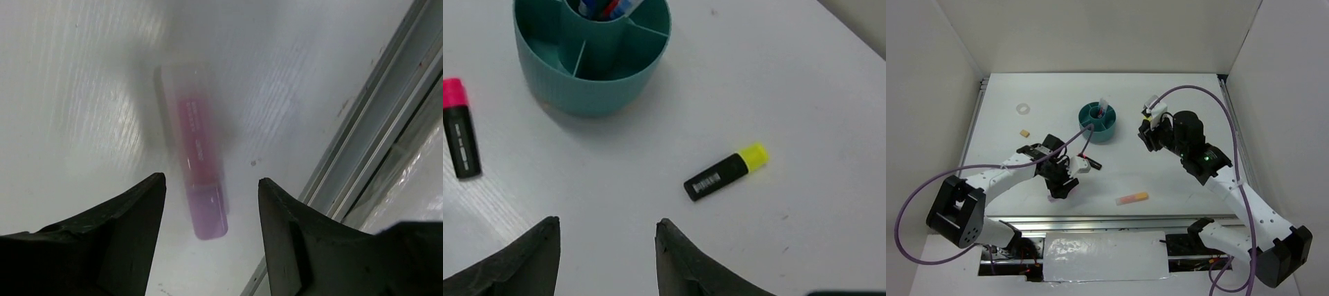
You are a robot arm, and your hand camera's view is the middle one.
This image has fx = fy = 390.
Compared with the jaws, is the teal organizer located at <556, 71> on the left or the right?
Left.
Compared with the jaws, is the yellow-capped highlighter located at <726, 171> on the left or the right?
Right.
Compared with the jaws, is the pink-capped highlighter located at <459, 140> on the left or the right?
Left.
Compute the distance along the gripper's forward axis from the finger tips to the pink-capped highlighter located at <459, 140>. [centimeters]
Approx. 19.1 cm.
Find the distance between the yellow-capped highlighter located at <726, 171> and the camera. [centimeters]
Looks like 42.6 cm.
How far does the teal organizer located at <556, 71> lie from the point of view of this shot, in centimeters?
About 33.4 cm.
